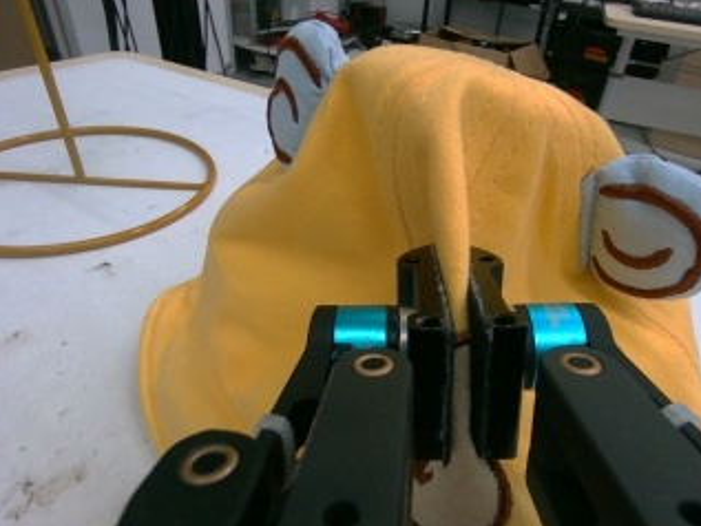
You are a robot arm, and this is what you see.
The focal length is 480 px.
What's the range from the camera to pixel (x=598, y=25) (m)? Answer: about 2.258m
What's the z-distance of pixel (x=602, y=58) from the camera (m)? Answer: about 2.298m
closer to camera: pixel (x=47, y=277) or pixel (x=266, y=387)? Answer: pixel (x=266, y=387)
